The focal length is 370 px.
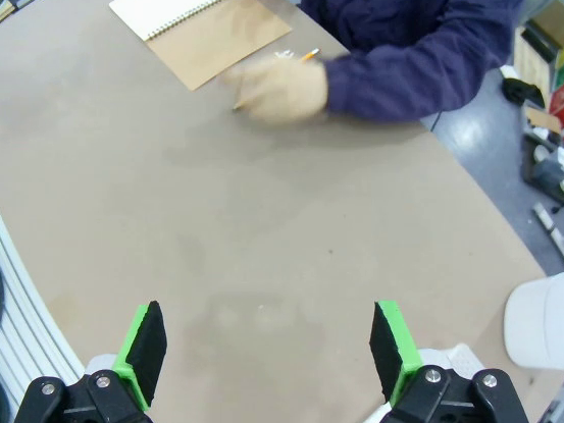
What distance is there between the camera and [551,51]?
1.77m

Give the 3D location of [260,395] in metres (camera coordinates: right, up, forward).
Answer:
(-0.025, -0.222, 0.408)

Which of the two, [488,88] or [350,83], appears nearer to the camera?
[350,83]

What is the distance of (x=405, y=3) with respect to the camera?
1.760 ft

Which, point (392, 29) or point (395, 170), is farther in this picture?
point (392, 29)

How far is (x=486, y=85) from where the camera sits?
168.5cm

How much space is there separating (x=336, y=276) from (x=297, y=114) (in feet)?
0.68

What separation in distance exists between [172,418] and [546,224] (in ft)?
5.81

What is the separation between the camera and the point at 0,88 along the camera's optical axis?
49.1 cm

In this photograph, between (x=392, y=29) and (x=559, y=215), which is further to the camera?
(x=559, y=215)

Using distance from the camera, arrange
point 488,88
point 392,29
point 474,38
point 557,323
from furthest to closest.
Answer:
1. point 488,88
2. point 392,29
3. point 474,38
4. point 557,323

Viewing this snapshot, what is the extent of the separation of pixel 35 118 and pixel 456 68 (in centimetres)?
63.5

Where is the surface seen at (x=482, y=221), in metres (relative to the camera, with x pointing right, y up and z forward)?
(0.305, -0.016, 0.507)

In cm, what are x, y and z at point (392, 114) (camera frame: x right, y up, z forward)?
(14.8, 12.9, 47.2)

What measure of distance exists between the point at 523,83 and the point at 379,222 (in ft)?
5.96

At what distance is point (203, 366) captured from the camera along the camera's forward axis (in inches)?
16.18

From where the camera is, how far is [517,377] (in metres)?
0.44

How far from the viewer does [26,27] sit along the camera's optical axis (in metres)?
0.53

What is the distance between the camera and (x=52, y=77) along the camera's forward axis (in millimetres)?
504

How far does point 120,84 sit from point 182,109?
115 millimetres

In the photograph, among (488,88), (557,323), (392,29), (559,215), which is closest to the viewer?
(557,323)

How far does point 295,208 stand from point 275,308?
130mm

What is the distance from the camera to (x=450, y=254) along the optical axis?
0.49 meters
